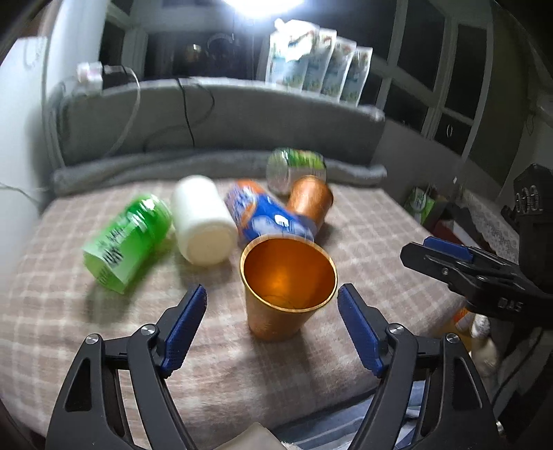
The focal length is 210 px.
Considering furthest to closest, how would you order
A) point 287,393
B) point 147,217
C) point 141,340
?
point 147,217, point 287,393, point 141,340

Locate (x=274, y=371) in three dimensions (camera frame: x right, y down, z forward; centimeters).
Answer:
(0.2, 12.8, 16.3)

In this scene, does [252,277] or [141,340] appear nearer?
[141,340]

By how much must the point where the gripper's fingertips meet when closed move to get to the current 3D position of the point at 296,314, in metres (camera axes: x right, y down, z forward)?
(0.016, 0.021, 0.004)

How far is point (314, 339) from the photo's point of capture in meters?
0.195

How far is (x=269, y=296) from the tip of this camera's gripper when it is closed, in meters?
0.084

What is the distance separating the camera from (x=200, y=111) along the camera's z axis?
0.361m

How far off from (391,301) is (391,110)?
165.6 centimetres

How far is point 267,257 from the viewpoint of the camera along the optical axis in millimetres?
185

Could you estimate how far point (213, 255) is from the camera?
23.8 cm

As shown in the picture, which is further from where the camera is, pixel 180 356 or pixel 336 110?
pixel 336 110

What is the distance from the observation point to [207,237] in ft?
0.715

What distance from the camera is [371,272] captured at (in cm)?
28.3

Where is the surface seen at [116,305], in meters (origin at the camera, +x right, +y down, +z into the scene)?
(-0.169, 0.081, 0.174)

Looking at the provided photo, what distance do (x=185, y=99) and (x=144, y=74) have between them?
887 millimetres

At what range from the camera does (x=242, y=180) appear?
0.436 metres

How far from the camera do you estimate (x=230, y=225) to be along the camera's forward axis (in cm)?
22.9

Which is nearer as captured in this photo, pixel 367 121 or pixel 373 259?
pixel 373 259

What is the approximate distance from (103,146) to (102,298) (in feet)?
1.129

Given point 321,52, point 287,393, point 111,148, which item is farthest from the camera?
point 321,52

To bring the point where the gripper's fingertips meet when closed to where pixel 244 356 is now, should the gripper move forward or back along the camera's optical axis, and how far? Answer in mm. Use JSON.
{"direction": "forward", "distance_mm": 40}

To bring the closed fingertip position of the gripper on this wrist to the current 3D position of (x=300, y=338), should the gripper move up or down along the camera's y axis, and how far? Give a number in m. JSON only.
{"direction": "down", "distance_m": 0.074}

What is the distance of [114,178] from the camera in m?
0.334

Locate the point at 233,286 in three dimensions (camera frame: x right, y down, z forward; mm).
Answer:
(-44, 63, 233)

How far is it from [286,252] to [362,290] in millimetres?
139

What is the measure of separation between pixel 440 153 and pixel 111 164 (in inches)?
43.10

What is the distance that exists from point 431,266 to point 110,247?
0.273m
